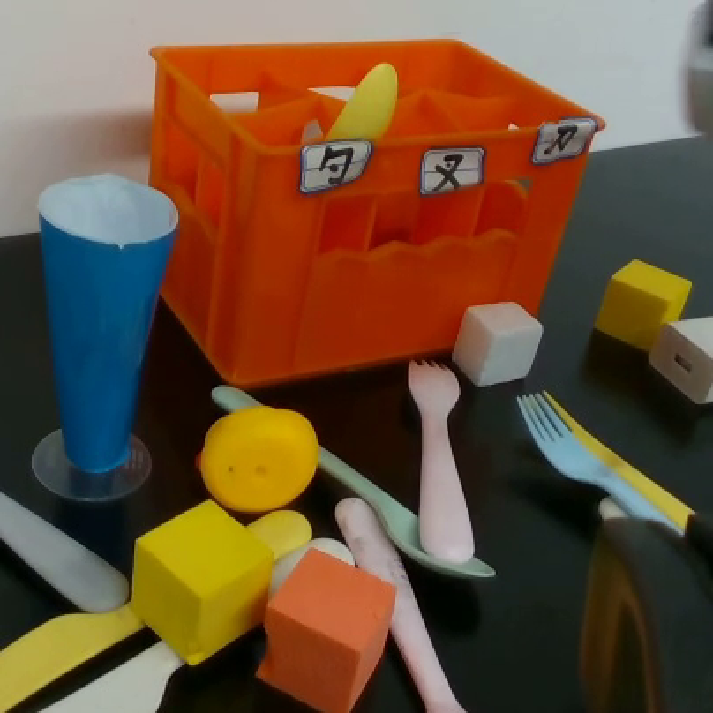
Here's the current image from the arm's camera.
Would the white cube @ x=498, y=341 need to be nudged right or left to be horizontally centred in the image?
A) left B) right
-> A
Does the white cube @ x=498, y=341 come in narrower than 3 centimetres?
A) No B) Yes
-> A
